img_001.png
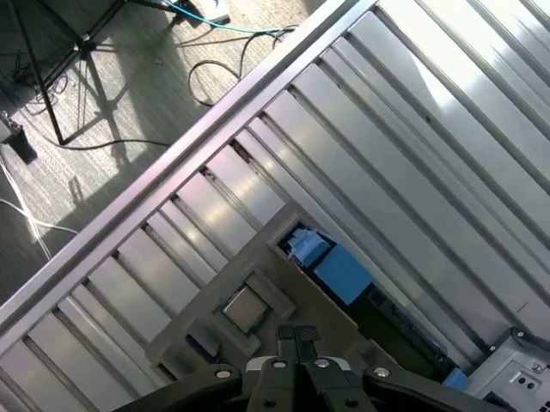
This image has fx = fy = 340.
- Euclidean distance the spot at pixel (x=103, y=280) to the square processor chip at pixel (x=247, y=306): 15 cm
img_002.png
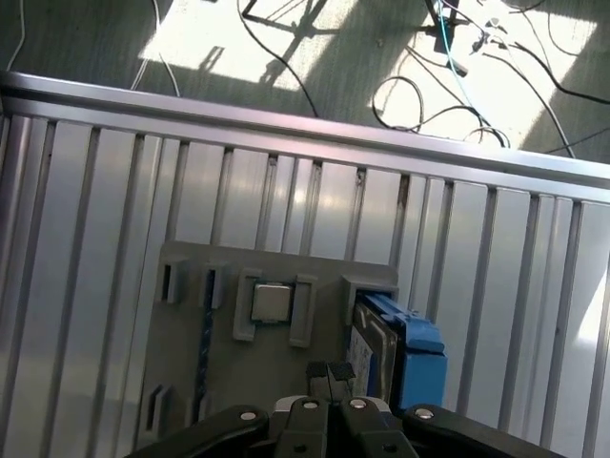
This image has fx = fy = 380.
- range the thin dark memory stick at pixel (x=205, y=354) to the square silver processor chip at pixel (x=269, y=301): 7 cm
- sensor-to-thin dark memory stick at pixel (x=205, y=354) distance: 31 cm
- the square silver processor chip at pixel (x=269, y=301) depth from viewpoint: 32 cm
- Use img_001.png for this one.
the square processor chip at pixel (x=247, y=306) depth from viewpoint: 32 cm
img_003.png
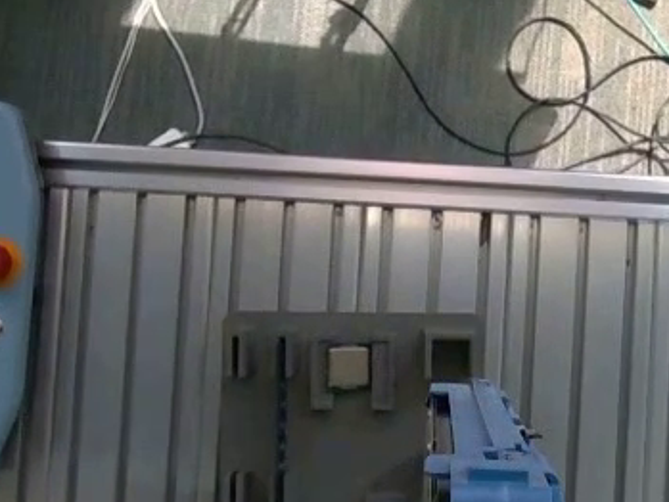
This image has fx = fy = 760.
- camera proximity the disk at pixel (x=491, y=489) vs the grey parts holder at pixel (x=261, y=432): The disk
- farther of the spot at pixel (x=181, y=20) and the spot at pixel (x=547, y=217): The spot at pixel (x=181, y=20)
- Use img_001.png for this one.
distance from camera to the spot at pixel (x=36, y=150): 118 cm
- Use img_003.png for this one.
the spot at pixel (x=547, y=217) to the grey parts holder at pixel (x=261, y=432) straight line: 29 cm
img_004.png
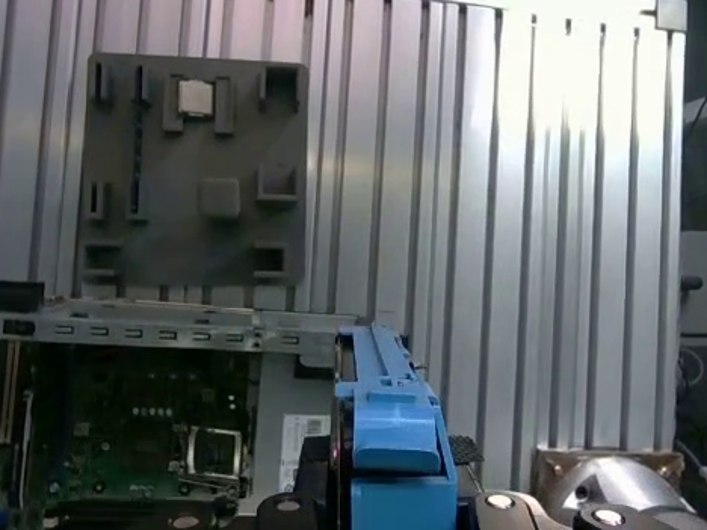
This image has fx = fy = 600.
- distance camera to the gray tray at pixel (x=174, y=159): 56 cm
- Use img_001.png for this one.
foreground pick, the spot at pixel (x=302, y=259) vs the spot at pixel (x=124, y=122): The spot at pixel (x=302, y=259)
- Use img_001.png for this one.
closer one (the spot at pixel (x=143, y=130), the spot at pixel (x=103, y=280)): The spot at pixel (x=103, y=280)
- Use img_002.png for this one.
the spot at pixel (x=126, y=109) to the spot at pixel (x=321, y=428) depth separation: 24 cm
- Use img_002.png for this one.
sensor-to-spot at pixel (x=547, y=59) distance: 121 cm
